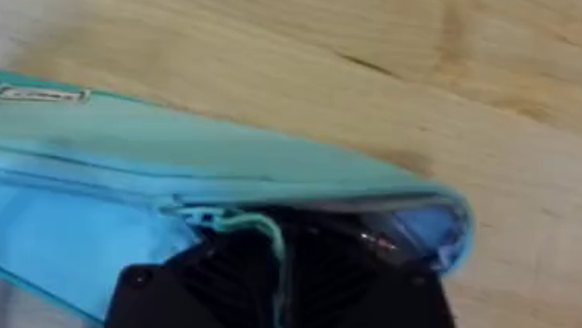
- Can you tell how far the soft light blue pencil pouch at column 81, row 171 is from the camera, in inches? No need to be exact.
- About 8 inches.
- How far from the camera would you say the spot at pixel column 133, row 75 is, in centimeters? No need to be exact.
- It's roughly 27 centimeters from the lens.
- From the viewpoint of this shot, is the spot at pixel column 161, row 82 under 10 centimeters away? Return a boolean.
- false
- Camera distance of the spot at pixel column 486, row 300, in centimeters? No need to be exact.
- Maybe 30 centimeters.
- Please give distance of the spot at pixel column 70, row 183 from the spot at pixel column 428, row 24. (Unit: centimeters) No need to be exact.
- They're about 20 centimeters apart.
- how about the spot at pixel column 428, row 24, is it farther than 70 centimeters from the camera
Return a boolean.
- false
